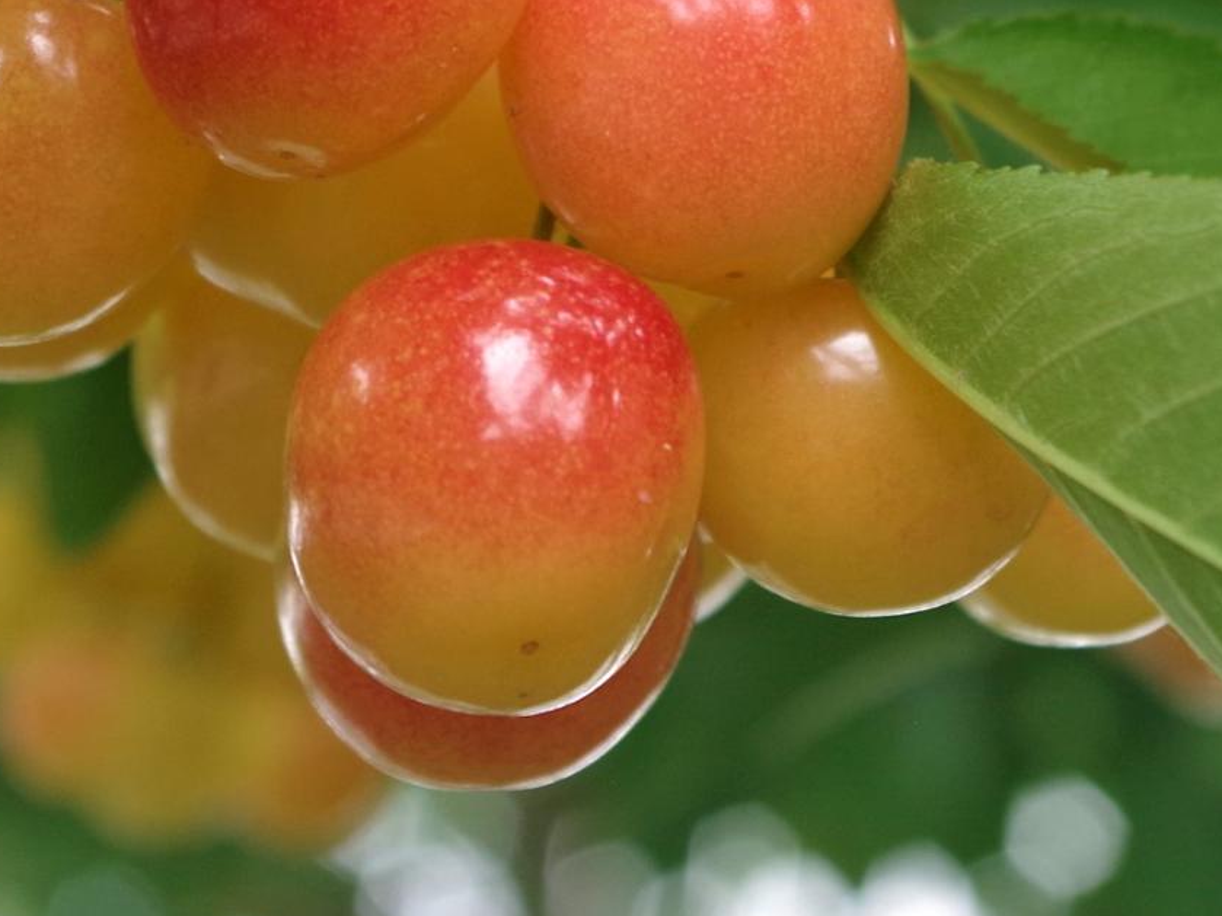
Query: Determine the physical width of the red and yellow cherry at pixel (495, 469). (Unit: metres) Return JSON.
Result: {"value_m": 0.021}
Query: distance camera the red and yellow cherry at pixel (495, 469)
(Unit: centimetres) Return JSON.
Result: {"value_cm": 15.8}
